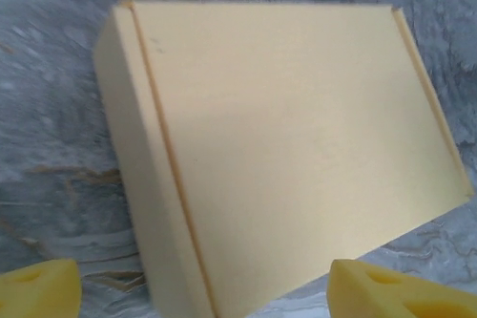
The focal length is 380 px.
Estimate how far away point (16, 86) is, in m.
0.138
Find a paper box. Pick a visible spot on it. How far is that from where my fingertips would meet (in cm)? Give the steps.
Where the fingertips would meet: pixel (203, 281), depth ≈ 9.3 cm
Paper box: pixel (283, 143), depth ≈ 13.2 cm
Ahead = object depth - fingertip depth = 13.2 - 9.3 = 3.9 cm
Right of the fingertips ≈ 2.9 cm
Down from the fingertips ≈ -3.4 cm
Total distance = √(ahead² + right² + down²) = √(3.9² + 2.9² + (-3.4)²) = 5.9 cm
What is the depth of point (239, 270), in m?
0.111
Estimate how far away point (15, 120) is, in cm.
13.5
